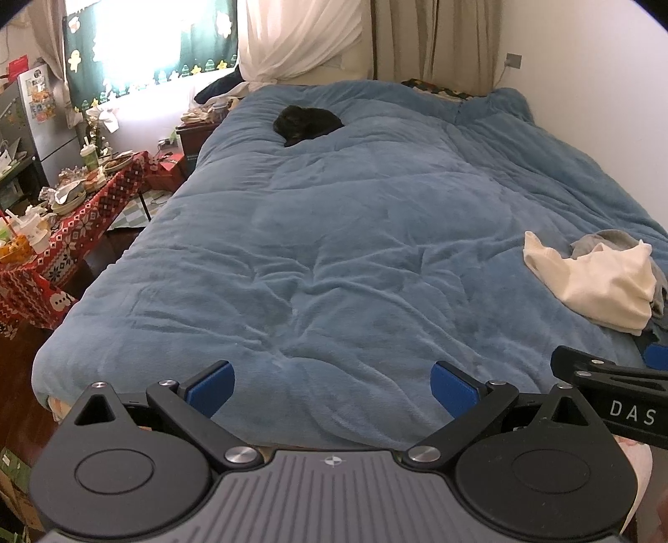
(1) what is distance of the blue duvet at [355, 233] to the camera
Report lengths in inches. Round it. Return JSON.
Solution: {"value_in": 24}
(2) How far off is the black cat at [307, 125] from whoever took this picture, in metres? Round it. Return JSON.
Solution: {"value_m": 1.15}
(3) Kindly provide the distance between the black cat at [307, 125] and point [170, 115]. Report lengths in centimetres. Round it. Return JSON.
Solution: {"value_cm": 137}
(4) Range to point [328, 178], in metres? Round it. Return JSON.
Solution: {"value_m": 0.80}
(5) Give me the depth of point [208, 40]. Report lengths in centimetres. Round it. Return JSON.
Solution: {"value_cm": 136}
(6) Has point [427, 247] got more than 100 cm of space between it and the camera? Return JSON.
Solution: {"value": false}
